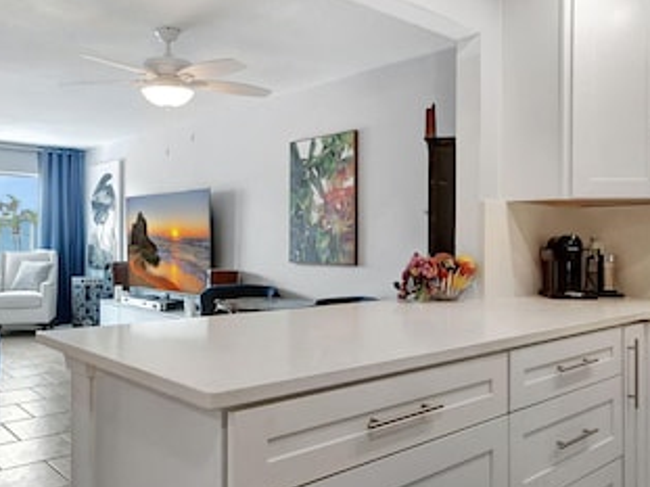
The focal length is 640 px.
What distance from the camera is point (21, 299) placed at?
7.30 m

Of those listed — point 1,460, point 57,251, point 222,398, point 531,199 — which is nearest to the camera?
point 222,398

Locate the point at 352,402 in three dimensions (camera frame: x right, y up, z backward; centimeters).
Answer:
(5, -31, -129)

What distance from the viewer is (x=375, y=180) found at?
4260mm

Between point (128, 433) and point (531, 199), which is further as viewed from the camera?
point (531, 199)

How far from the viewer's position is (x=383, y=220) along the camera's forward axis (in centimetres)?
421

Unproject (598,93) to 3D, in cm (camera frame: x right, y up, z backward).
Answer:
(113, 62, -258)

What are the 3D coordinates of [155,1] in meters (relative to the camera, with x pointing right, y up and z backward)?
(-0.85, 1.23, -3.15)

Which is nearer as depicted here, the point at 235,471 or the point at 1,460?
the point at 235,471

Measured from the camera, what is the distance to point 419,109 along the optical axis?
401 cm

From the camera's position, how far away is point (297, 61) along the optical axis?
4.20 m

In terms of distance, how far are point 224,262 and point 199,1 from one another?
3.00 metres

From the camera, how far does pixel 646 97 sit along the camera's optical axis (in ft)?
8.32

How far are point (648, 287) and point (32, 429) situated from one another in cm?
339

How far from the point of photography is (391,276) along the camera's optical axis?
4185mm

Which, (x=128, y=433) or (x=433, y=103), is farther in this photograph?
(x=433, y=103)

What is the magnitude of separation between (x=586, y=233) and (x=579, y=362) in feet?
4.20

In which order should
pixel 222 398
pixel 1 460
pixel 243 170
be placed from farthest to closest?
pixel 243 170 > pixel 1 460 > pixel 222 398

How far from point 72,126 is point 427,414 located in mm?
6251

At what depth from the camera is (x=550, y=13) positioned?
261 cm

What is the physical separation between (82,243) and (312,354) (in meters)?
7.74

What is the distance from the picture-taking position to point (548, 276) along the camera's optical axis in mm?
2906

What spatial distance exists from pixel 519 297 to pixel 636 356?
2.00 ft
